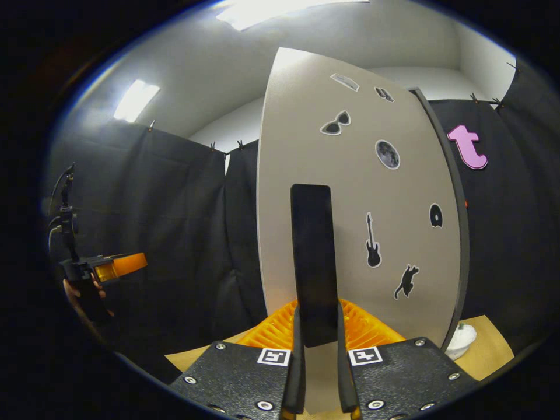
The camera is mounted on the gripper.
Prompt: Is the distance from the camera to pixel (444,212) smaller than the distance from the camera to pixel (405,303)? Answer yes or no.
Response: no

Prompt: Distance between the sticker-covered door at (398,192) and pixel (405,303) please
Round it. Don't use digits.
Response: thirteen centimetres

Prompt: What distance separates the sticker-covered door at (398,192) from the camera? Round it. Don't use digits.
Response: sixteen centimetres

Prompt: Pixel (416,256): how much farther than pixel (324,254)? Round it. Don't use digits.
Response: three centimetres

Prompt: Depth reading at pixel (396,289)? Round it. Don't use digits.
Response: fourteen centimetres

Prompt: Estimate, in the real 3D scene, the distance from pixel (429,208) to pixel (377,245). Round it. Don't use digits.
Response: nine centimetres

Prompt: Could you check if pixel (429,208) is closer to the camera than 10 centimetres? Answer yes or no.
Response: no

